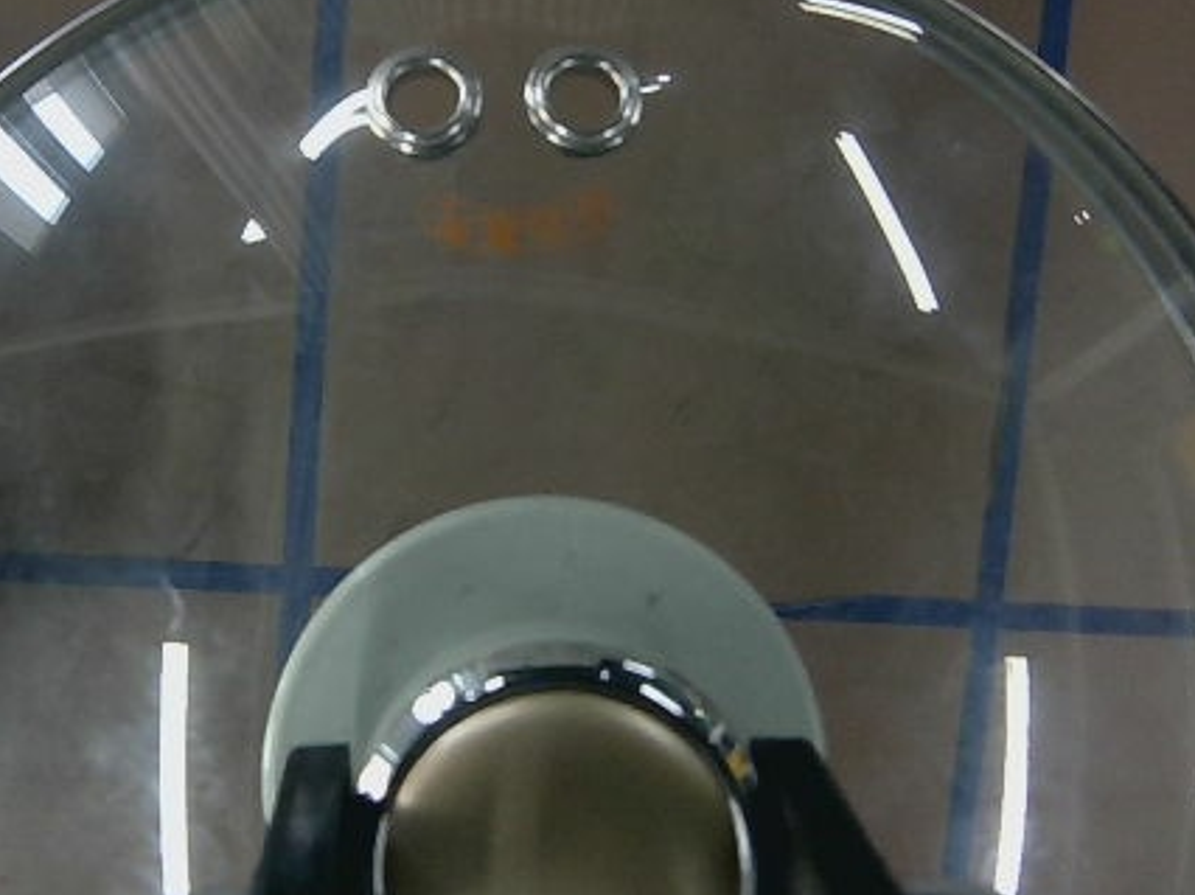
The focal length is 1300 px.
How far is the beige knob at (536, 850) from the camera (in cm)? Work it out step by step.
True span ≈ 3.6 cm
Endpoints: (385, 850), (739, 850)
Span in the image = 739 − 385 = 354 px
Distance = focal length × true span ÷ span in the image = 1300 × 3.6 ÷ 354 = 13.2 cm
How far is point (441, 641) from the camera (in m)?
0.151
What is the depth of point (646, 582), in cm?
15.5
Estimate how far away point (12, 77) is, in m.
0.193
